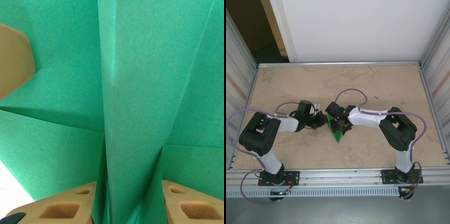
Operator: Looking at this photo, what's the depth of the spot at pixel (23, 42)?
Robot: 8.2 cm
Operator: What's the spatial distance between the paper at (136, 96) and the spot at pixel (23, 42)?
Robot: 4.9 cm
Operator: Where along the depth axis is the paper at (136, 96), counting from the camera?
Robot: 6.8 cm
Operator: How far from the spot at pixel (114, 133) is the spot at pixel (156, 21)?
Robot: 3.7 cm
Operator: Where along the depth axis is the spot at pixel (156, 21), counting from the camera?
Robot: 6.2 cm
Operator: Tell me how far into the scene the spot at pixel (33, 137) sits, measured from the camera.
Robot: 10.0 cm
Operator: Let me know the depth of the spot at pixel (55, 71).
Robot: 9.5 cm
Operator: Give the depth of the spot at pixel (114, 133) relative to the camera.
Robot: 6.8 cm
